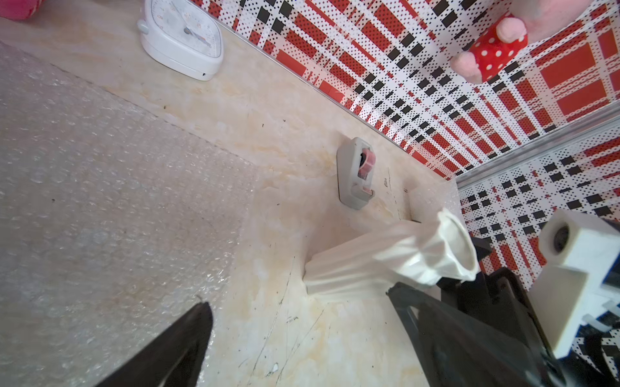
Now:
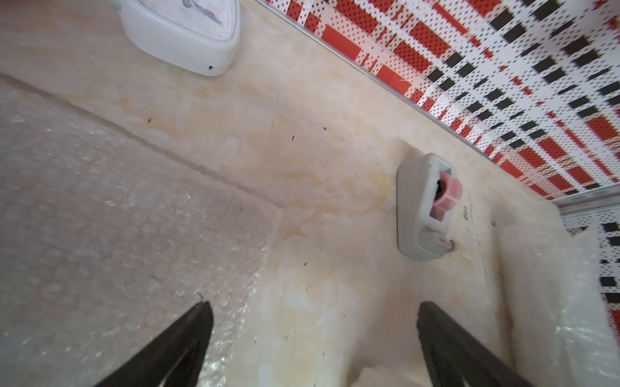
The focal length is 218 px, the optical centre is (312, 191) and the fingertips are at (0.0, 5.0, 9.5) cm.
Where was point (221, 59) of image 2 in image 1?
[211, 69]
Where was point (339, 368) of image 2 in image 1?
[302, 263]
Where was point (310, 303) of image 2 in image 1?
[283, 227]
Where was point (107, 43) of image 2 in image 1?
[129, 54]
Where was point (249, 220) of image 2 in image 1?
[238, 174]
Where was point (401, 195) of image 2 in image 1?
[339, 166]
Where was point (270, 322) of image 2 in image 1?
[258, 236]
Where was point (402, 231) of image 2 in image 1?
[341, 188]
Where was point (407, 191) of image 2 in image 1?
[342, 162]
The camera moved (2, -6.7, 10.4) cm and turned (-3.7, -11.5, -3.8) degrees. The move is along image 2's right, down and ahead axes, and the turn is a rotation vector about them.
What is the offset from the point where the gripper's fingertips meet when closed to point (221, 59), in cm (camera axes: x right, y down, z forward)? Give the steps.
Same point in image 1: (211, 69)
Lens distortion: small
With the camera's turn undone = (211, 69) rotated by (3.7, 11.5, 3.8) degrees = (266, 54)
Disparity in x = 266 - 221 = 45 px
Pixels from centre = 266 - 312 = -46 px
Depth = (focal length · move right - pixels from centre · move ahead) / disparity = (218 · 2 - (-46) · 10.4) / 45 = (436 - (-478.4)) / 45 = 914.4 / 45 = 20.3 cm
Right of the camera ≈ -8.5 cm
Down from the camera ≈ -11.5 cm
Offset = (right, down, depth) - fingertips = (-8.5, -11.5, 20.3) - (0.0, 5.0, 9.5) = (-8.5, -16.5, 10.8) cm
If I closed now, would that point be between the fingertips? no
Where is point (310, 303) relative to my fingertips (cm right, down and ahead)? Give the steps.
Same point in image 1: (283, 227)
Lens distortion: small
With the camera's turn undone = (283, 227) rotated by (3.7, 11.5, 3.8) degrees = (325, 212)
Disparity in y = 212 - 303 = -91 px
Pixels from centre = 212 - 191 = 21 px
Depth = (focal length · move down - pixels from centre · move ahead) / disparity = (218 · (-6.7) - 21 · 10.4) / (-91) = (-1460.6 - 218.4) / (-91) = -1679 / (-91) = 18.5 cm
Right of the camera ≈ -0.2 cm
Down from the camera ≈ 9.0 cm
Offset = (right, down, depth) - fingertips = (-0.2, 9.0, 18.5) - (0.0, 5.0, 9.5) = (-0.2, 4.0, 9.0) cm
If I closed now, would that point be between the fingertips? no
